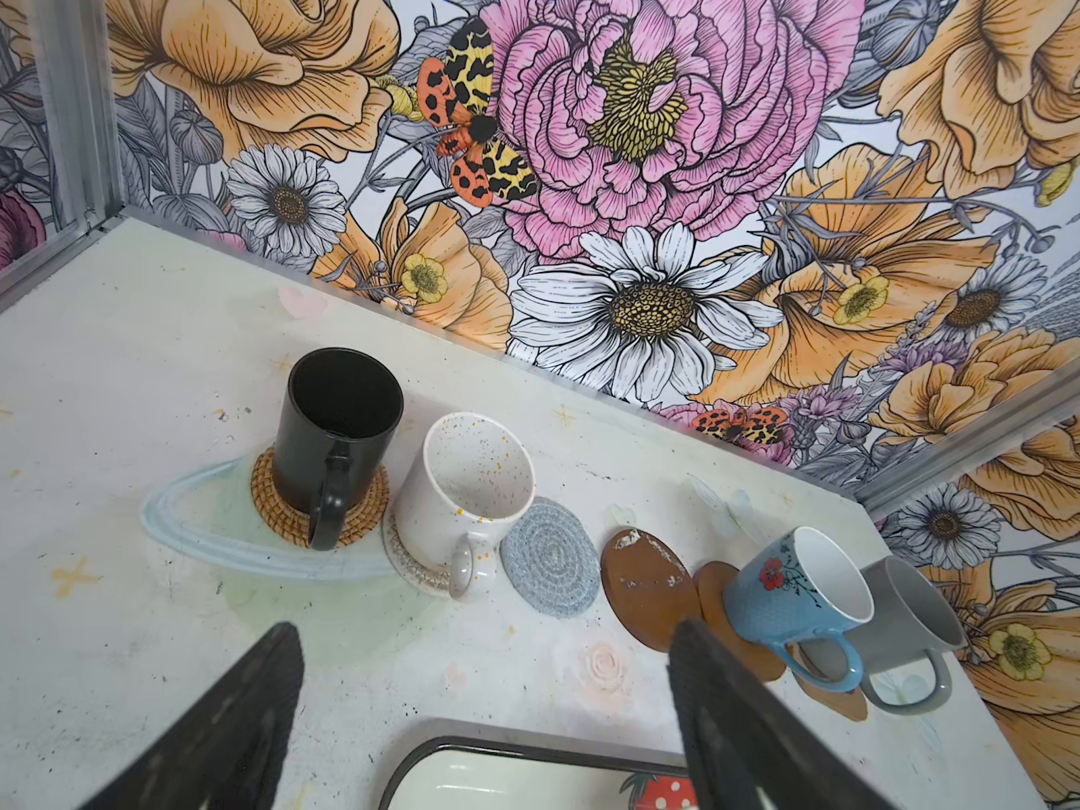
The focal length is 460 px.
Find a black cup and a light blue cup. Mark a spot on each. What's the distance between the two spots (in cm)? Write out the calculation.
Black cup: pixel (341, 414), depth ≈ 37.7 cm
Light blue cup: pixel (800, 592), depth ≈ 39.2 cm
Gap across the image ≈ 41.6 cm
Depth gap = 39.2 - 37.7 = 1.5 cm
Distance = √(gap across the image² + depth gap²) = √(41.6² + 1.5²) = 41.6 cm
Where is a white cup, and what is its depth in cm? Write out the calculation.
Location: (462, 518)
Edges: (408, 475), (510, 527)
Size in the image = √((510 - 408)² + (527 - 475)²) = 114 px
True size ≈ 7.9 cm
Distance from the camera = focal length × true size / size in the image = 460 × 7.9 / 114 = 31.9 cm
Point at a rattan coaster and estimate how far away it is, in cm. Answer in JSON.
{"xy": [287, 521], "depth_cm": 34.3}
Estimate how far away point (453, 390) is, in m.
0.522
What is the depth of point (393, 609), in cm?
34.2
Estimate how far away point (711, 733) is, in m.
0.081
